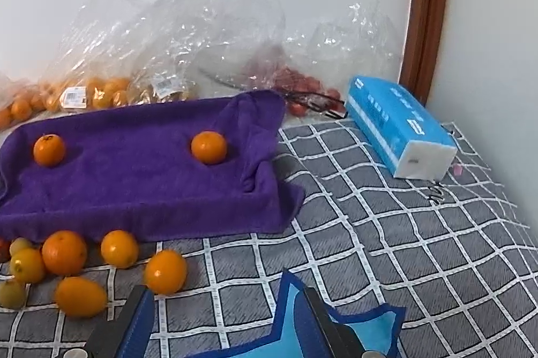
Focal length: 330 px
Q1. After mirroring the image left-to-right, would the blue tissue pack sit to the right or left of the orange at pixel (x=164, y=274)?
A1. left

Q2. Which side of the orange at pixel (x=164, y=274), left or right, should a spoon go if it must sit between the orange at pixel (x=164, y=274) and the blue tissue pack in the picture?
A2. right

Q3. Which word should not go in the gap of 'in real life, the orange at pixel (x=164, y=274) is ___ than the blue tissue pack', smaller or bigger?
A3. bigger

Q4. Held up at the same distance, which would hide a larger area of the wall behind it, the orange at pixel (x=164, y=274) or the blue tissue pack?
A4. the blue tissue pack

